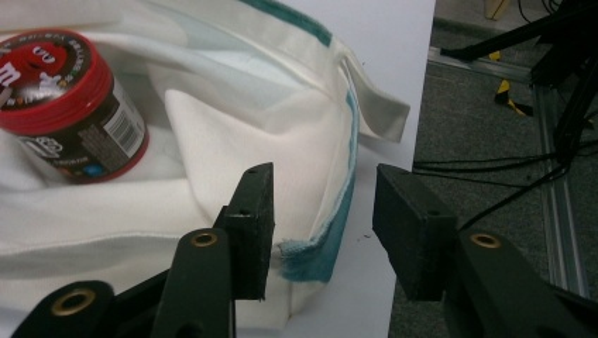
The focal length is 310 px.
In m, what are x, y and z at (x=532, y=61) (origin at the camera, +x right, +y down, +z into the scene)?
(0.898, -0.413, 1.167)

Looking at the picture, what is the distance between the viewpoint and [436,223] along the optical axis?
6.9 centimetres

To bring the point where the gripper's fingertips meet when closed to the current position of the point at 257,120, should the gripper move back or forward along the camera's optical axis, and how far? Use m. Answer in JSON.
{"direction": "forward", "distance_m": 0.086}

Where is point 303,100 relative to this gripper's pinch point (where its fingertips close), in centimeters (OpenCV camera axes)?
(-0.5, -5.1, 8.8)

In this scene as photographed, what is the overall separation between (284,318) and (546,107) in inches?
50.36

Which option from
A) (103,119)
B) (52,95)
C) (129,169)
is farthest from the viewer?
(129,169)

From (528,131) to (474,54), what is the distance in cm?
33.7

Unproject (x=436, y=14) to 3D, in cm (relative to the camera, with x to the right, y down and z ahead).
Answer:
(59.1, -65.9, 130.2)

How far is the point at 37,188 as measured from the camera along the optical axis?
0.18 m

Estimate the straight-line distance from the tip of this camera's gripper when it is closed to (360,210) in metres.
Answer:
0.10

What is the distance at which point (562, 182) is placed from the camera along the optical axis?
92.6 cm

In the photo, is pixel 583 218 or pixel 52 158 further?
pixel 583 218

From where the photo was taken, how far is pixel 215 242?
6.7 centimetres

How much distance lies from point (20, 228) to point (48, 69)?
83 millimetres

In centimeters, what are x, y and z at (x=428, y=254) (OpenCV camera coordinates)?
(3.0, 2.0, 7.1)

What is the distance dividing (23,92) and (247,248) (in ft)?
0.51

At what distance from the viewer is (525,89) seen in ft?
3.62

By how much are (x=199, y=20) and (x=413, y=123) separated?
0.18m

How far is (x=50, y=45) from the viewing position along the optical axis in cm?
16.5

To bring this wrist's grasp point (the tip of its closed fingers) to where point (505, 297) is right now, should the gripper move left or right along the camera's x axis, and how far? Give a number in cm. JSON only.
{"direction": "right", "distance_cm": 2.6}

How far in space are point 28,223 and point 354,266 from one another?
7.05 inches

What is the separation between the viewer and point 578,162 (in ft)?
3.17

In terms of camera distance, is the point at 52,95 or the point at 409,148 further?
the point at 409,148

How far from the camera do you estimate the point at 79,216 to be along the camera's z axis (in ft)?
0.52

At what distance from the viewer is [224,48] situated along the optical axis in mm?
213

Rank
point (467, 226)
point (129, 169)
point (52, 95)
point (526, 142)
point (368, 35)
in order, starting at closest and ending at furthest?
point (52, 95) → point (129, 169) → point (368, 35) → point (467, 226) → point (526, 142)
